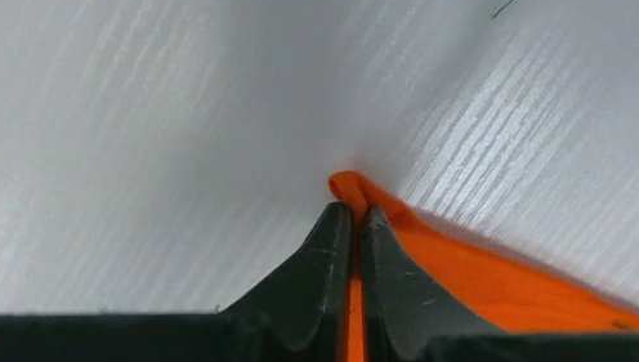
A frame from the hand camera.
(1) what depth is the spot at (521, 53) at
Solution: around 13.4 cm
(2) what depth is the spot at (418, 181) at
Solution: around 14.9 cm
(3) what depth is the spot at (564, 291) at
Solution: around 16.0 cm
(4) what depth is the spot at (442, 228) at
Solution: around 15.6 cm
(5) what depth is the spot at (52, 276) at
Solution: around 16.5 cm
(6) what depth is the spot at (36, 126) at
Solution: around 14.5 cm
